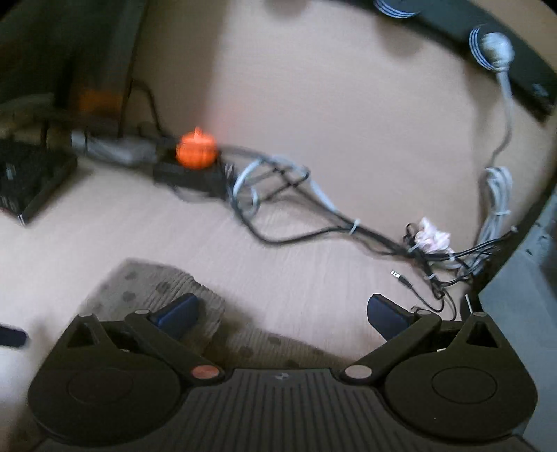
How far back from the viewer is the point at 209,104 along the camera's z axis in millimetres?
335

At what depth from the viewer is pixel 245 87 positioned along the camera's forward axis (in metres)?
0.311

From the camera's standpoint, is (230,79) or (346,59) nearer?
(346,59)

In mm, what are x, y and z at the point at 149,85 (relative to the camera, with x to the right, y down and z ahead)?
(-212, -244, 333)

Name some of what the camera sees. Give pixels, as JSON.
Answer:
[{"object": "garment", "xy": [157, 289]}, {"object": "power strip", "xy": [525, 77]}, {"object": "grey computer case", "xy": [522, 299]}]

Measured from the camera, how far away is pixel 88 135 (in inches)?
13.38

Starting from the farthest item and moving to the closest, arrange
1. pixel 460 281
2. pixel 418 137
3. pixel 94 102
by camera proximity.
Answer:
pixel 460 281 > pixel 418 137 > pixel 94 102

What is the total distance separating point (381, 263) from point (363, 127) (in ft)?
0.606

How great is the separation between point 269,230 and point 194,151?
5.76 inches

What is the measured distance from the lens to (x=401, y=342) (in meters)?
0.069

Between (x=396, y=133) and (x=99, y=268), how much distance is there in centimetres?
37.6

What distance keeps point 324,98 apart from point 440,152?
0.561 ft

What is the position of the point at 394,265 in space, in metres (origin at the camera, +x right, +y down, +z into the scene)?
(0.163, 0.044, 0.340)

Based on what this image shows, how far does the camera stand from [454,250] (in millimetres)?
342

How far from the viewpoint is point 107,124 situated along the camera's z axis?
234mm

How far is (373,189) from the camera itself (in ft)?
1.118

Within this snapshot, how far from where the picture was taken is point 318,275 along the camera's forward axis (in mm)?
288

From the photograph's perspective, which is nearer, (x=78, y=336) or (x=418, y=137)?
(x=78, y=336)
